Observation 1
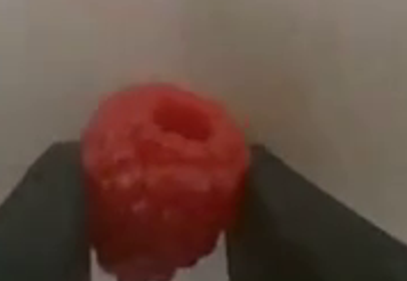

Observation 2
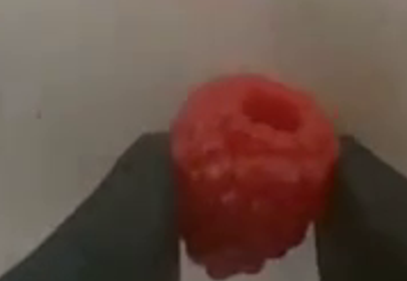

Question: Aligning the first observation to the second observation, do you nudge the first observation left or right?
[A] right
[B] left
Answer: [A] right

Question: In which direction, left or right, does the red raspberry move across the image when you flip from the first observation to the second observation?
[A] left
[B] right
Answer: [B] right

